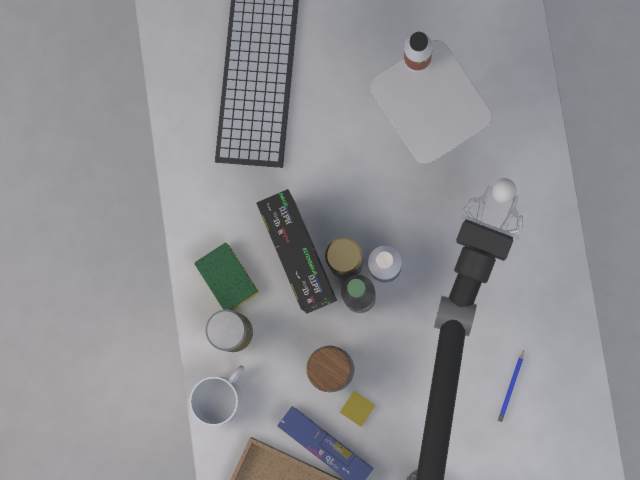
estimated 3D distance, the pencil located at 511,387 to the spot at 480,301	0.17 m
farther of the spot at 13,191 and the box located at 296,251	the spot at 13,191
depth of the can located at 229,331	2.18 m
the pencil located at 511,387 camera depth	2.24 m
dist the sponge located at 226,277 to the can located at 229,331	0.13 m
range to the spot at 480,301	2.27 m
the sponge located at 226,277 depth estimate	2.27 m
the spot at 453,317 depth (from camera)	2.06 m
